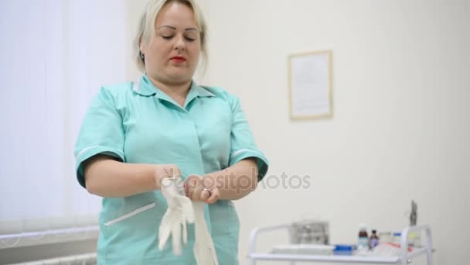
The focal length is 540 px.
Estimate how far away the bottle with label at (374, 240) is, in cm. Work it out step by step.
Edge pixels: (373, 229), (372, 248)
Physical size ≈ 8.4 cm
Apparent size = √((373 − 372)² + (248 − 229)²) = 19 px
Distance = focal length × physical size / apparent size = 540 × 8.4 / 19 = 238.7 cm
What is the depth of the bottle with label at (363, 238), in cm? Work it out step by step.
Edge pixels: (363, 224), (363, 250)
Physical size ≈ 10.8 cm
Apparent size = 250 − 224 = 26 px
Distance = focal length × physical size / apparent size = 540 × 10.8 / 26 = 224.3 cm
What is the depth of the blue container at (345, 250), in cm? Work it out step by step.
Edge pixels: (333, 249), (355, 249)
Physical size ≈ 9.7 cm
Apparent size = 355 − 333 = 22 px
Distance = focal length × physical size / apparent size = 540 × 9.7 / 22 = 238.1 cm
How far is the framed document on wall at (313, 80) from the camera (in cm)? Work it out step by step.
Edge pixels: (309, 51), (311, 118)
Physical size ≈ 34.5 cm
Apparent size = √((311 − 309)² + (118 − 51)²) = 67 px
Distance = focal length × physical size / apparent size = 540 × 34.5 / 67 = 278.1 cm
